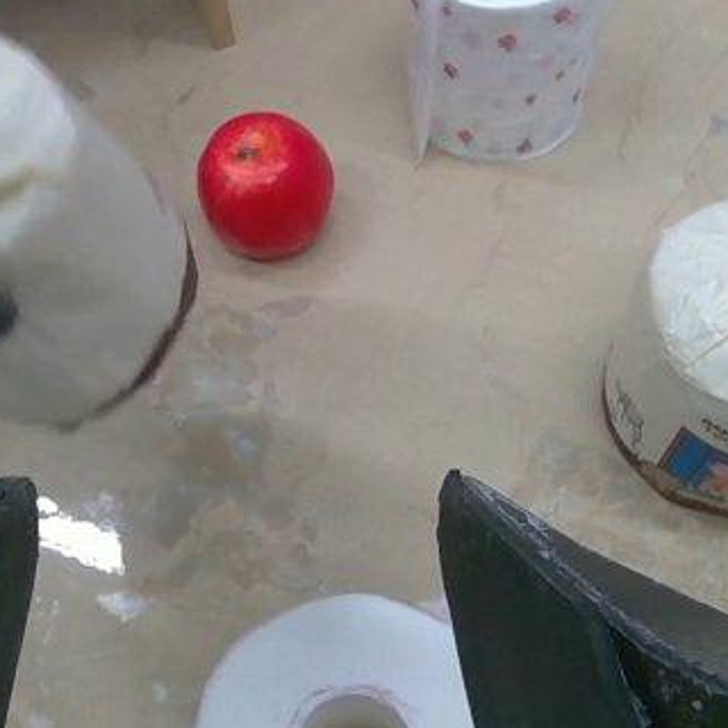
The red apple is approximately 2.9 inches in width.
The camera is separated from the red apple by 18.7 inches.
